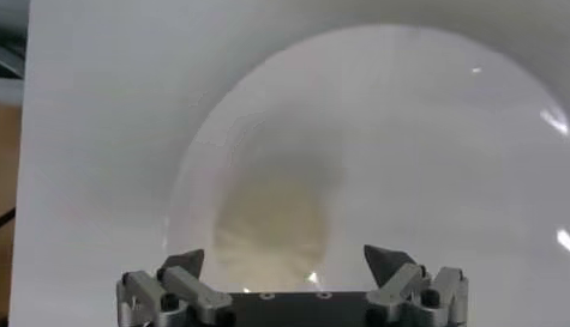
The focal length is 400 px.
What's the camera's distance to the surface at (430, 256) in cm?
=> 30 cm
What's the distance to the surface at (539, 248) from the camera position in cm?
=> 30 cm
Please give distance of the surface at (333, 24) from the surface at (27, 310). [cm]
=> 32 cm
Please report the distance between the lens and the surface at (333, 24). [cm]
=> 29 cm
For the log: distance between the surface at (430, 256) and the surface at (539, 248) in cm?
=> 8 cm
How far does the surface at (27, 310) lie from the point of view of this shot in cm?
=> 29 cm
From where this photo was taken, how far away is the surface at (265, 282) in cm?
=> 30 cm
Straight-line distance, the surface at (340, 193) to the surface at (265, 282) in cm?
=> 9 cm
